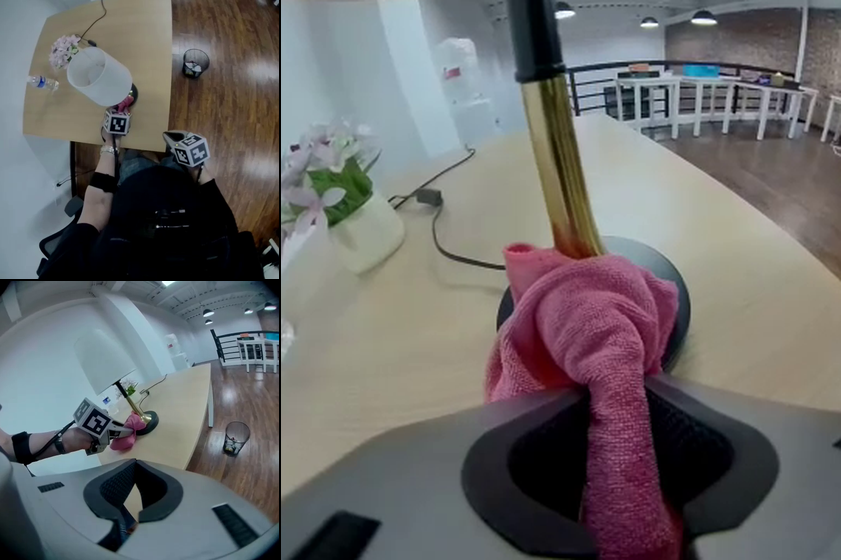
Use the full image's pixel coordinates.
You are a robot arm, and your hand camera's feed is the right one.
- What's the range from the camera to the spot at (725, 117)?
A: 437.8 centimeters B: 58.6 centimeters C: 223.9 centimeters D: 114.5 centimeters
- C
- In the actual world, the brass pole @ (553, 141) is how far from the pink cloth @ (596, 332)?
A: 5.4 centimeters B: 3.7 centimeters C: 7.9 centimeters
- C
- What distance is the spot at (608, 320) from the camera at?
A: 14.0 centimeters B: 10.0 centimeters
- B
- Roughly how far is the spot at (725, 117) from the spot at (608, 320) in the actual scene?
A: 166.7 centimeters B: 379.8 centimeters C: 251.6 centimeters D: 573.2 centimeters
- B
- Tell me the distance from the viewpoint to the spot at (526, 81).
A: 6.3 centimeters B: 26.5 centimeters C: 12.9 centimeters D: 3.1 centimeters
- A
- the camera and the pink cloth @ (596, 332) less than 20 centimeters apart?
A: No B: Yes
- B
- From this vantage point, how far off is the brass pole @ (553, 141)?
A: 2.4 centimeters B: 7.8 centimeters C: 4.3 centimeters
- B
